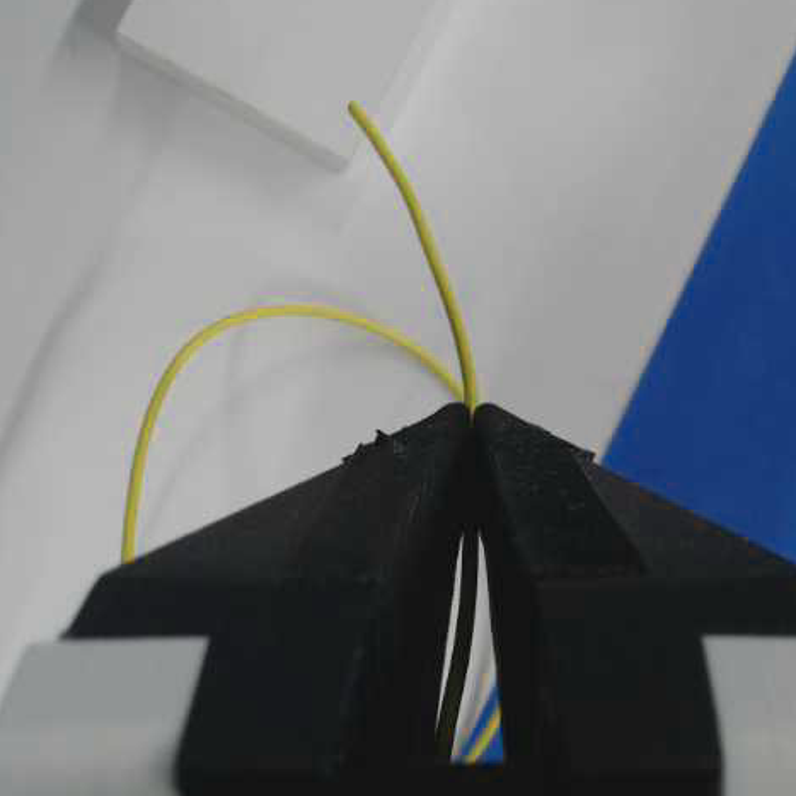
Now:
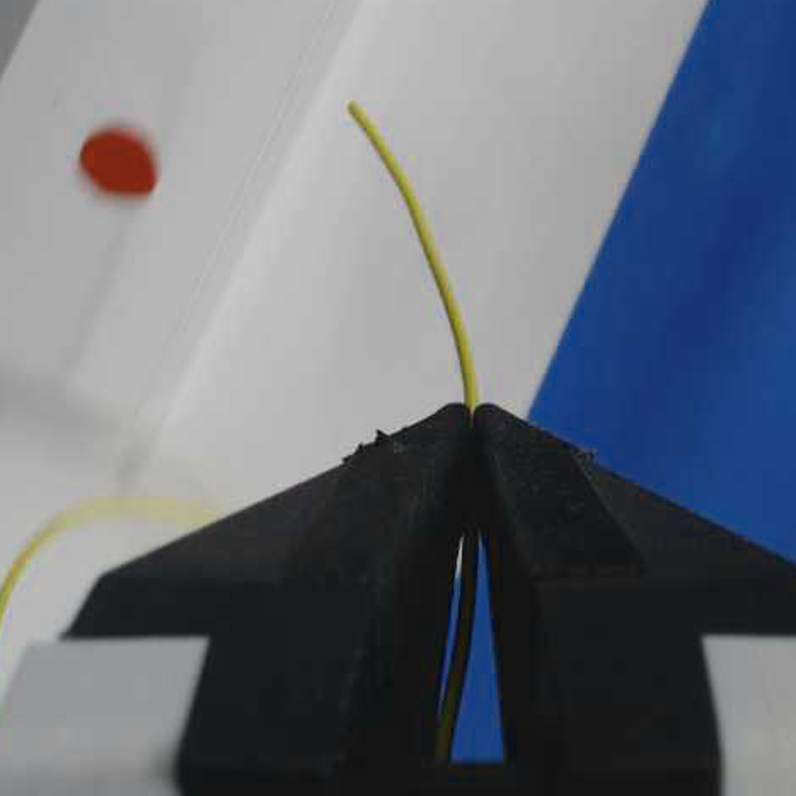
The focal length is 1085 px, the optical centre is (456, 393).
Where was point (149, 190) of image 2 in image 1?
out of view
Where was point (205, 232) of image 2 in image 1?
out of view
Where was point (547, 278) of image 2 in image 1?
[749, 64]
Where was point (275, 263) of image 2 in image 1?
[485, 23]
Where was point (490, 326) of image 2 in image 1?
[691, 107]
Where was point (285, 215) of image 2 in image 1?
out of view
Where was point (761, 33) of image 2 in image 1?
out of view
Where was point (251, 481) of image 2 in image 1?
[451, 243]
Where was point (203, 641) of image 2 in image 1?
on the gripper
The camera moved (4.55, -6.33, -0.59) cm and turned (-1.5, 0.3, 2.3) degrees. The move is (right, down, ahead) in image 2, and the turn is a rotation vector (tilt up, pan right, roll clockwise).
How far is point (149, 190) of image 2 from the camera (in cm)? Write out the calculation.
In image 1: out of view, so can't triangulate
Depth ≈ 23.7 cm
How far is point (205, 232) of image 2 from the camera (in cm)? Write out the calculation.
In image 1: out of view, so can't triangulate
Depth ≈ 24.0 cm
